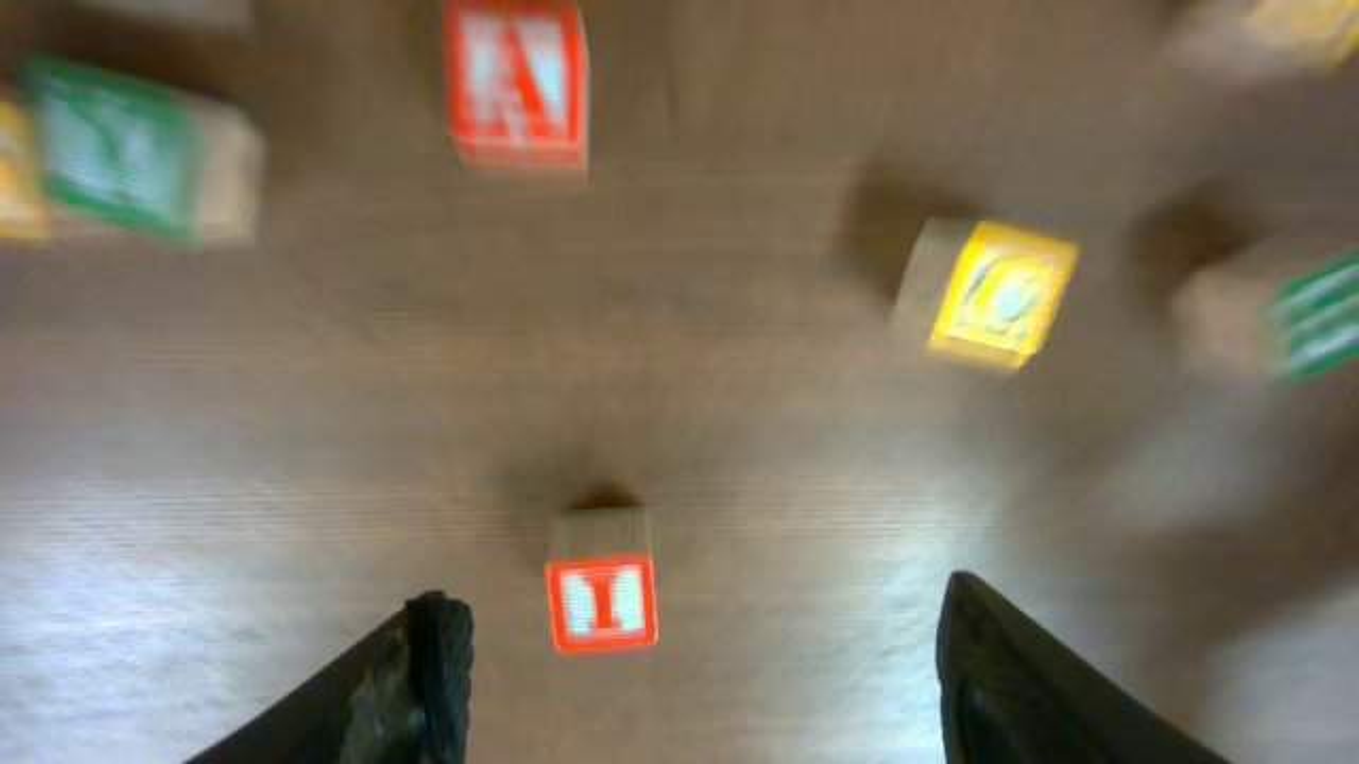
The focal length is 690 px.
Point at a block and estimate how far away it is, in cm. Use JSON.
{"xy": [988, 268], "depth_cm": 17.7}
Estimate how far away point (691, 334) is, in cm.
20.6
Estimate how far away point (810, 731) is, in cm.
25.1
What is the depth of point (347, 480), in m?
0.210
